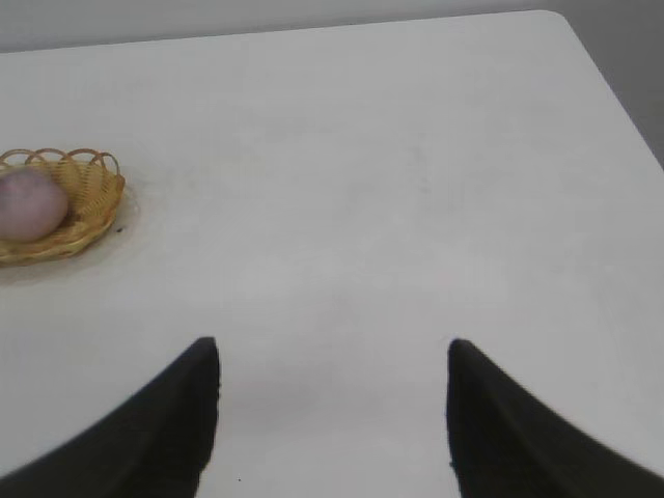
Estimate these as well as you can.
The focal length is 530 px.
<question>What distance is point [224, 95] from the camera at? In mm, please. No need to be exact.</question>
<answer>594 millimeters</answer>
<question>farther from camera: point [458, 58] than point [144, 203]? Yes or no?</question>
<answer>Yes</answer>
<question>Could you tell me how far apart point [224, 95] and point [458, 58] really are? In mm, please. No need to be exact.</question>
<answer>268 millimeters</answer>
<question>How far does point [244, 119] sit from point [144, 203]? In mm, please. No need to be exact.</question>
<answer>143 millimeters</answer>
